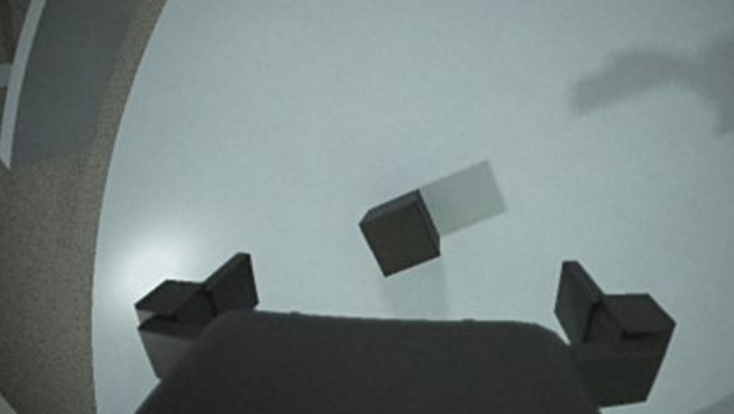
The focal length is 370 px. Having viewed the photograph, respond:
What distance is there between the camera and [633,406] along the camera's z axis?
240 mm

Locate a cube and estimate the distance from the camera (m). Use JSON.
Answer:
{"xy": [401, 234], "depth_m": 0.202}

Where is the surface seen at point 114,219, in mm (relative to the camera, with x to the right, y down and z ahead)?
(-226, 6, 283)

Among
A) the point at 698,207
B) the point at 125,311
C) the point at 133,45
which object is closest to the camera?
the point at 698,207

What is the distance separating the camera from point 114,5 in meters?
1.046

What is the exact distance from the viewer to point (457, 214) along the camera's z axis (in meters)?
0.229

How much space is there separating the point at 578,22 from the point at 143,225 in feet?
1.150

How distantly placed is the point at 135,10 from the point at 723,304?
178.0 cm

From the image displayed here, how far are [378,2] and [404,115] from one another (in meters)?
0.074

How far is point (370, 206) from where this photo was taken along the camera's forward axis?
9.36 inches

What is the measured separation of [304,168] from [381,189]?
0.170 ft

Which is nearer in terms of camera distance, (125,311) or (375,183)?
(375,183)

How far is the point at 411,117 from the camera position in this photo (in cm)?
22.0

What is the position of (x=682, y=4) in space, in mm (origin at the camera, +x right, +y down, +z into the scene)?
(203, -146, 162)

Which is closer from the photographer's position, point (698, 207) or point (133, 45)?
point (698, 207)

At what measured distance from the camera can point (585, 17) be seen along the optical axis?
183 millimetres

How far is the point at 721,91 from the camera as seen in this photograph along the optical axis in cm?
16.9

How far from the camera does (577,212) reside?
0.700ft
